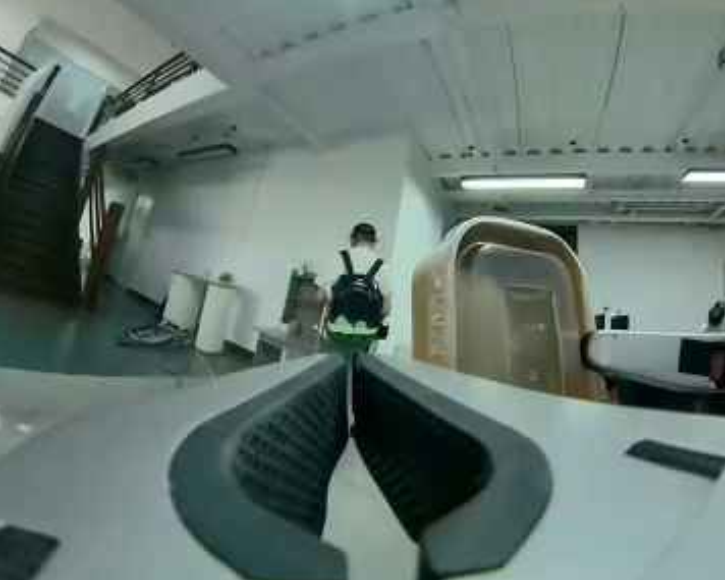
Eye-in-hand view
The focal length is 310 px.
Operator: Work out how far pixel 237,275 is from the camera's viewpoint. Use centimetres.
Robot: 383.9 cm
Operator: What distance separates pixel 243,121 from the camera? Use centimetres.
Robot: 332.4 cm
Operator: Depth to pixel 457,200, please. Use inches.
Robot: 190.6 in
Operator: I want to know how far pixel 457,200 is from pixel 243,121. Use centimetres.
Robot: 354.0 cm
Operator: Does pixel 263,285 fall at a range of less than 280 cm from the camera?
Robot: no
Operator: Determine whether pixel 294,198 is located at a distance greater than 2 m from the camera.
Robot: yes
